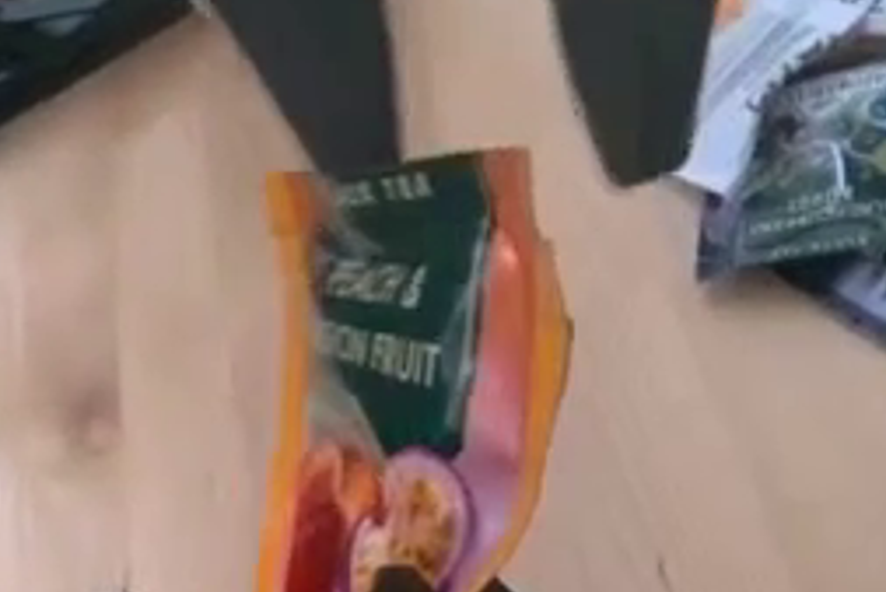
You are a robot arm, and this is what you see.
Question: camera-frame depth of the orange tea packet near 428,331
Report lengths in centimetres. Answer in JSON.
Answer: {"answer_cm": 11.0}

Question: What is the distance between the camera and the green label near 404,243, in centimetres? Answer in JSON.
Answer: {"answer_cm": 11.4}

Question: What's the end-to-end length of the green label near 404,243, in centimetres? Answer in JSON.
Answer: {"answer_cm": 2.9}

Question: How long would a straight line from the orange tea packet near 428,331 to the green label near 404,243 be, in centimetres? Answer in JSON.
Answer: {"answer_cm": 1.0}

